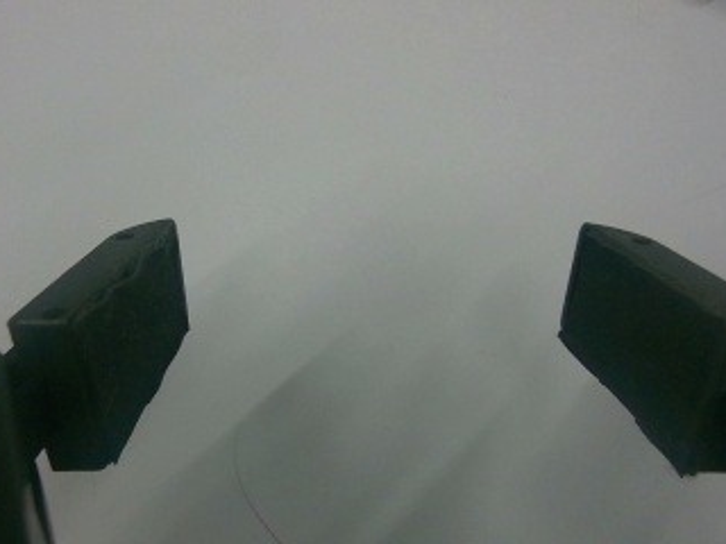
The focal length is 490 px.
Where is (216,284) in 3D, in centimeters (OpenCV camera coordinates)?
(-4.1, 0.4, 13.7)

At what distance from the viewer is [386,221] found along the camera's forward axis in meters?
0.149

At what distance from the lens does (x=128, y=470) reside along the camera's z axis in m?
0.111

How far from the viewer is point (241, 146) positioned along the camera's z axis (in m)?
0.166

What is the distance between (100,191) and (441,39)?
0.461 feet

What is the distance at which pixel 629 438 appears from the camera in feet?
0.379

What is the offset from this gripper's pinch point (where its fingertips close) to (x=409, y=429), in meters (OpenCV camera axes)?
(0.011, 0.042, 0.009)

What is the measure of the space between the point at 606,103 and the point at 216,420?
16.5 cm

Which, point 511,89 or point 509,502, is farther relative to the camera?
point 511,89

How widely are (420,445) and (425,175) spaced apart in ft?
0.276

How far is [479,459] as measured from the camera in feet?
0.371

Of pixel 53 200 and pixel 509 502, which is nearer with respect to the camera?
pixel 509 502

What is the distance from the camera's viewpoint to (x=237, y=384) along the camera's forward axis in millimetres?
122

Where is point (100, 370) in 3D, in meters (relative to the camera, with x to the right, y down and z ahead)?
(-0.038, 0.014, 0.070)

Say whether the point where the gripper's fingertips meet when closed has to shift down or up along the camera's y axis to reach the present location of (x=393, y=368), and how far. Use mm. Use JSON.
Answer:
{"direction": "down", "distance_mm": 29}

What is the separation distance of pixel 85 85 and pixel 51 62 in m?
0.024

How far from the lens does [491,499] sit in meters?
0.109

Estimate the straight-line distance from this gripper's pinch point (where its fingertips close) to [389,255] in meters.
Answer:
0.036

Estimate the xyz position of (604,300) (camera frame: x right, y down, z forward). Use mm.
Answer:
(43, 5, 90)

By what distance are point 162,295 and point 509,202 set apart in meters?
0.107

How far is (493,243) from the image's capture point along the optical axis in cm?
14.5

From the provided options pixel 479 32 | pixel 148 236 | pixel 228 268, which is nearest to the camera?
pixel 148 236

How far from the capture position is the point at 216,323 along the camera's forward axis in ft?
0.429

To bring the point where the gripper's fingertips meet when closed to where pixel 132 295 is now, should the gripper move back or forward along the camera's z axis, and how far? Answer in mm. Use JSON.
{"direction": "back", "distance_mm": 29}

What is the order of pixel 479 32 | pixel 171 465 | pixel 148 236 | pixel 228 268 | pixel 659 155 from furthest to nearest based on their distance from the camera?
pixel 479 32 → pixel 659 155 → pixel 228 268 → pixel 171 465 → pixel 148 236

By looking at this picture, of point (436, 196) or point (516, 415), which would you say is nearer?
point (516, 415)

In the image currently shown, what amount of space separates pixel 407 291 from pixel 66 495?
9.5 centimetres
